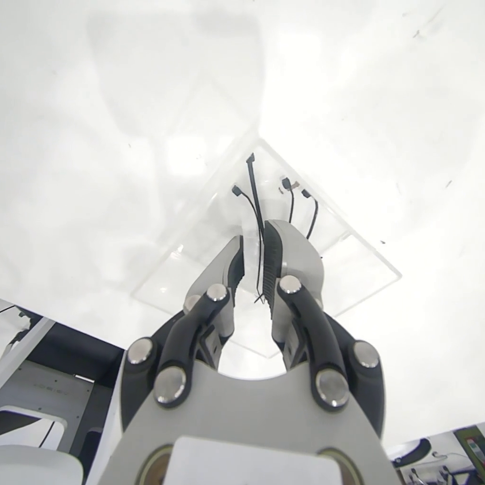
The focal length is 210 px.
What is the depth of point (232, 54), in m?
0.087
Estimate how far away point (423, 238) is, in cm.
14.1
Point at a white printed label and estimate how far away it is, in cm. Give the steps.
Location: (206, 470)
Opposite edges: (167, 469), (339, 469)
Size in pixels = 339 - 167 = 172 px
Actual size ≈ 3.4 cm
Depth = focal length · actual size / size in pixels = 210 · 3.4 / 172 = 4.2 cm
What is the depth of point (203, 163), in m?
0.110
